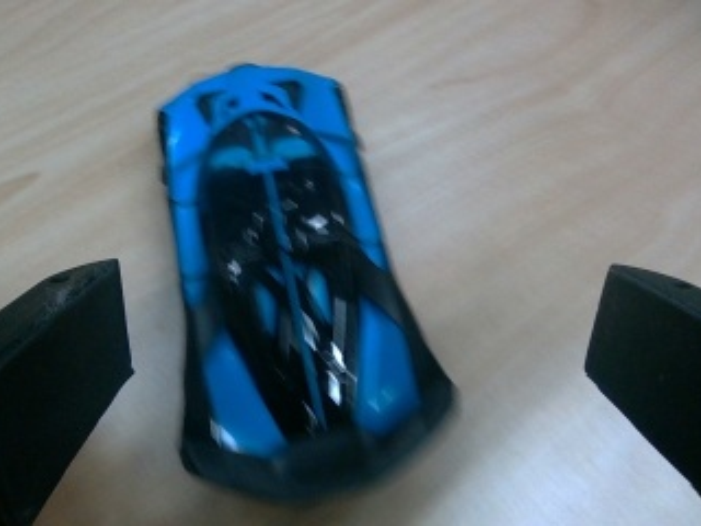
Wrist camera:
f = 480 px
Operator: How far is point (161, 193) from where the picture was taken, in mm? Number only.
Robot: 171
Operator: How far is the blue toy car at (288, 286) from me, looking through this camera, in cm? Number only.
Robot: 12.4
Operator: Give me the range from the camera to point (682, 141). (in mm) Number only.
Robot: 198
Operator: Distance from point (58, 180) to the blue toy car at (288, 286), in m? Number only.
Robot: 0.111
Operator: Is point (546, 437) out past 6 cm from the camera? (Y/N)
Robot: Y
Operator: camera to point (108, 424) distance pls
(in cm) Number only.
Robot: 13.9
